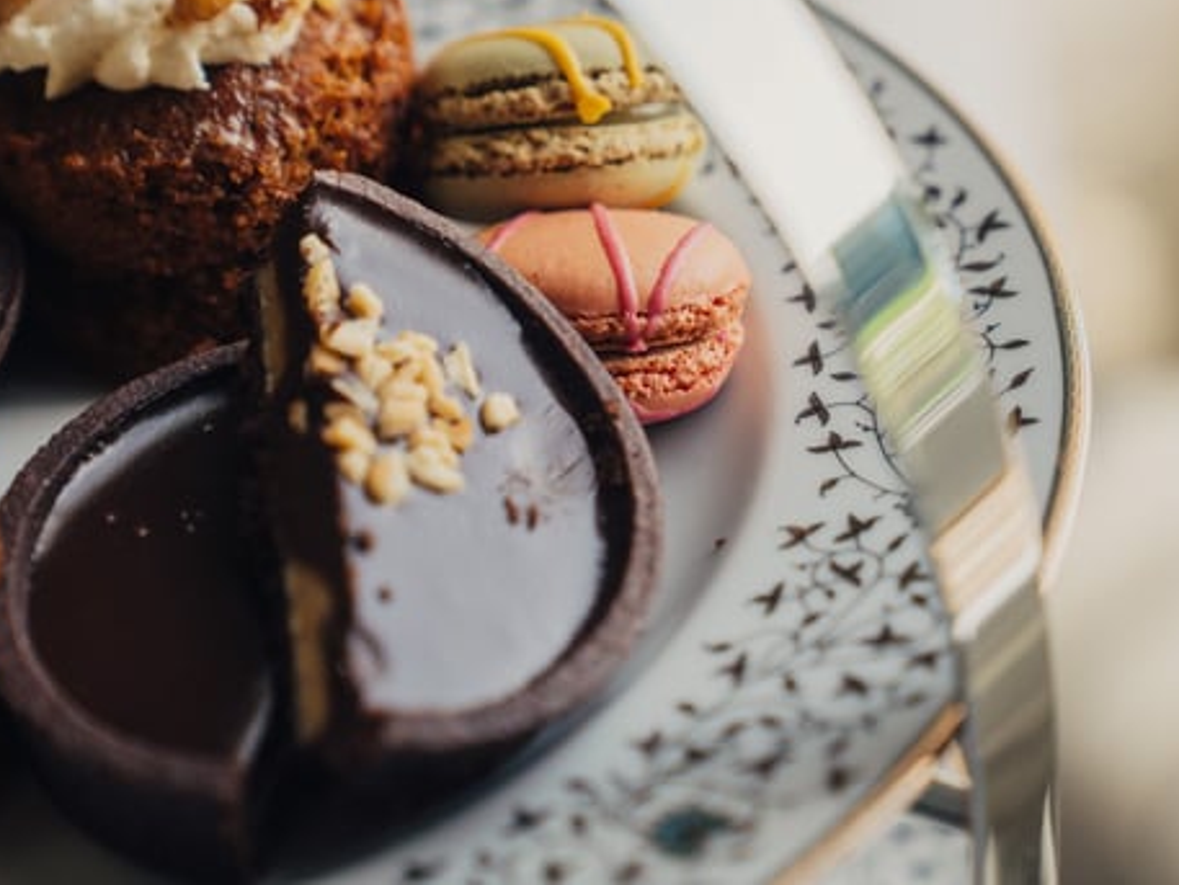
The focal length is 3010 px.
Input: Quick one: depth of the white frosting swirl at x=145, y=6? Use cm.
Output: 42 cm
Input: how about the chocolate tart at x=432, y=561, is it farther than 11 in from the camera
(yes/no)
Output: Yes
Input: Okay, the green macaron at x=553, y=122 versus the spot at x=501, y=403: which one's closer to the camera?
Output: The spot at x=501, y=403
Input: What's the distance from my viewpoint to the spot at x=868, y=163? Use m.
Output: 0.32 m
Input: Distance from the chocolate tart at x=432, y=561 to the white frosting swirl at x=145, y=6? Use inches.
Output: 4 in
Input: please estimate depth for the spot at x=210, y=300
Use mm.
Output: 437 mm
